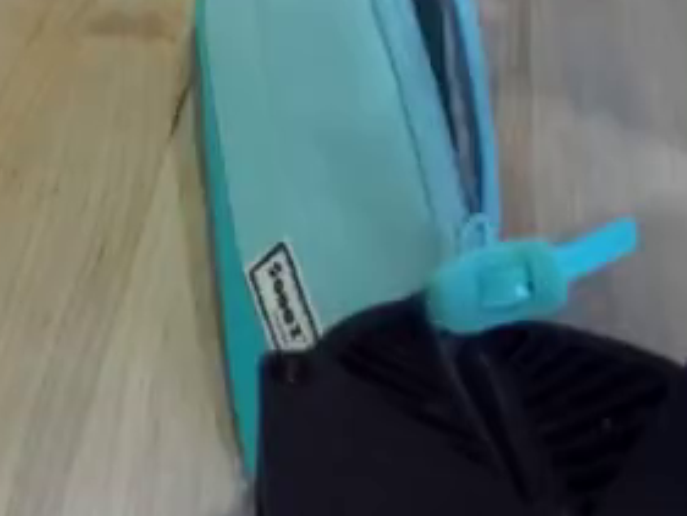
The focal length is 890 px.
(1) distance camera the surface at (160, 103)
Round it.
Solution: 33 cm, roughly.
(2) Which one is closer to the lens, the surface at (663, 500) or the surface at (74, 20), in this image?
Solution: The surface at (663, 500) is nearer.
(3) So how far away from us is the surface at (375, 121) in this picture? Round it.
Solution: That's 21 cm.
